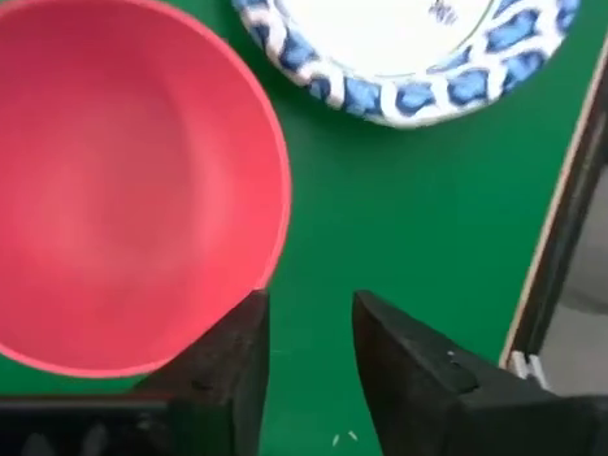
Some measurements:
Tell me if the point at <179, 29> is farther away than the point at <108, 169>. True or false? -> False
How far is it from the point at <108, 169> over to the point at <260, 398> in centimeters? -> About 16.7 centimetres
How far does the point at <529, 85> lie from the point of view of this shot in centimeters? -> About 24.9 centimetres
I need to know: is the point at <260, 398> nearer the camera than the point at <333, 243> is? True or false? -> True
